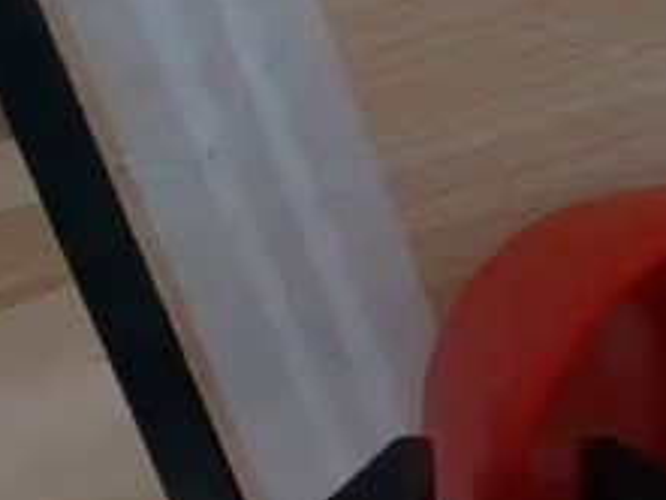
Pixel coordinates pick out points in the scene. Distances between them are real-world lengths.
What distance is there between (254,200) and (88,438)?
183 millimetres

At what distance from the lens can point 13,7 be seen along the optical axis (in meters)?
0.173

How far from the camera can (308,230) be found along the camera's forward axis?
0.183 meters

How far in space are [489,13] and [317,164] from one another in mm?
42

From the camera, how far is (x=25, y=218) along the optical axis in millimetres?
334

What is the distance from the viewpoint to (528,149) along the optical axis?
18.2 cm

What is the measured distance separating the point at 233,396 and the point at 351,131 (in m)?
0.054

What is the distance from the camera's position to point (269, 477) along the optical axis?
0.608ft

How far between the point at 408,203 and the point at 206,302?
4.2cm

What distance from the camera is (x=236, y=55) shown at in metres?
0.181

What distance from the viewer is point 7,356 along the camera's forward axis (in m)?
0.335

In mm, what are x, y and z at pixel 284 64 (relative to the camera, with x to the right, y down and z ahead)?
(-8, -33, 182)

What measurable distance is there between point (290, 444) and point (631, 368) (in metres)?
0.065

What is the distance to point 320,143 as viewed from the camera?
0.183 meters

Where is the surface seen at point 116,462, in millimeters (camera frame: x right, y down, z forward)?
(-73, 73, 337)

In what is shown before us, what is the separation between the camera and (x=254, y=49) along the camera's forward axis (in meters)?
0.181

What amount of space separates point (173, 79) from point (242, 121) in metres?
0.014

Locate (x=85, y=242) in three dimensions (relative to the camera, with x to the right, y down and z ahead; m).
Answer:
(-0.043, -0.001, 0.180)
